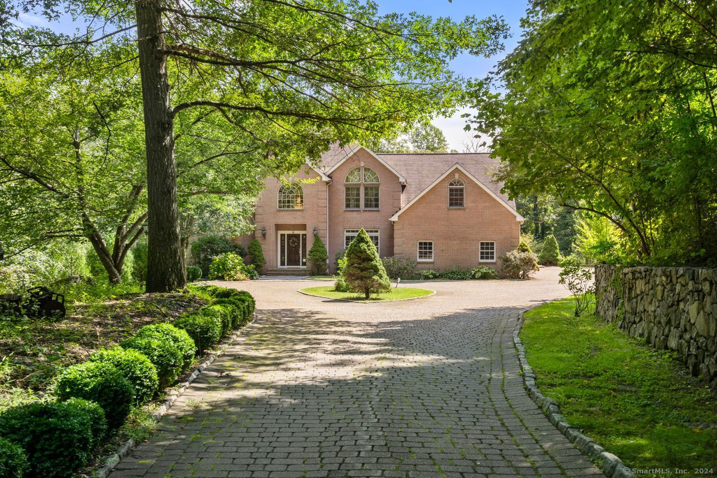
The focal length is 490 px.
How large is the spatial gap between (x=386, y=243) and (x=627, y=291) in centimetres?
2260

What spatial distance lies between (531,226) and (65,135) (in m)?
40.4

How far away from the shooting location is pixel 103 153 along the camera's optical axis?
14961 mm

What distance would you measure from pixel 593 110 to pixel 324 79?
6.27 meters

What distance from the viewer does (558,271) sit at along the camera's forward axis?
32.7m

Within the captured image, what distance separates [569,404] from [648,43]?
14.4ft

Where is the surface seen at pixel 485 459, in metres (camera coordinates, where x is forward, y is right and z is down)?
(4.43, 1.15, 1.99)

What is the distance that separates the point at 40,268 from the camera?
16672mm

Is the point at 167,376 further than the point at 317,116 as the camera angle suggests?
No

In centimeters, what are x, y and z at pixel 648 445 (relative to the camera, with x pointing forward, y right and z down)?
(432, 255, 182)

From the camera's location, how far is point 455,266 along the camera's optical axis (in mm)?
30016

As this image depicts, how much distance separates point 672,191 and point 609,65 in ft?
6.27

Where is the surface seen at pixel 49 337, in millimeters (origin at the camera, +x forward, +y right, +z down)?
(6734, -4247, 1345)

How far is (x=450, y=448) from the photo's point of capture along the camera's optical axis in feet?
15.2

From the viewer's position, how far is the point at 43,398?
477 centimetres

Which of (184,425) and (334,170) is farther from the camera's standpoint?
(334,170)

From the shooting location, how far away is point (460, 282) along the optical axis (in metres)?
26.3

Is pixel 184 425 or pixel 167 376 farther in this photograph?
pixel 167 376

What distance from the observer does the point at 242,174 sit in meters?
16.5

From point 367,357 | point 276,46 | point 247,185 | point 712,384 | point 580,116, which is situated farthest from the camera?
point 247,185

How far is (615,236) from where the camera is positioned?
13180 mm

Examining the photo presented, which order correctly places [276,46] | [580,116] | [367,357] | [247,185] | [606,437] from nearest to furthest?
[606,437] → [580,116] → [367,357] → [276,46] → [247,185]

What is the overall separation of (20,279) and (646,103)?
54.0ft
